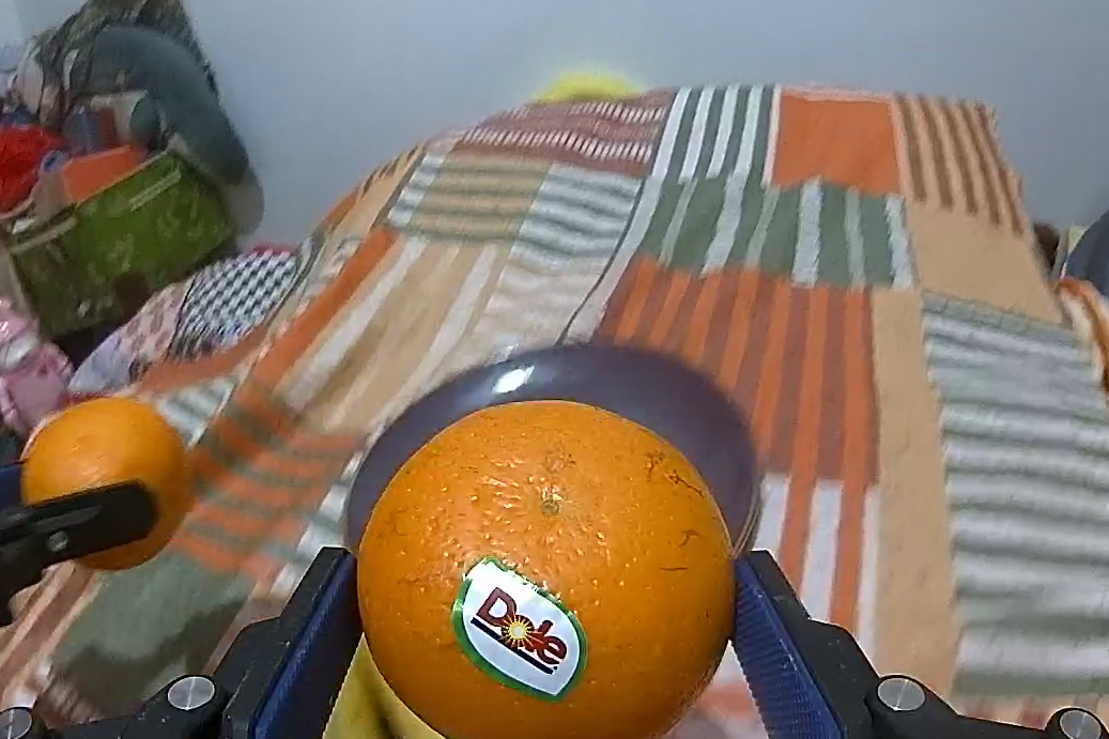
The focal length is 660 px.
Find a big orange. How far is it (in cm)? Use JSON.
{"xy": [544, 562], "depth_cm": 9.2}
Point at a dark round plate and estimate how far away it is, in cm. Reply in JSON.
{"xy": [668, 398], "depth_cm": 32.2}
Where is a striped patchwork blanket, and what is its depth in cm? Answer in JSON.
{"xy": [835, 252], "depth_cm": 42.6}
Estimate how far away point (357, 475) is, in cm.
32.7
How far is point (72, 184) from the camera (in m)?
1.113
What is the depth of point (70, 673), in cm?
25.3
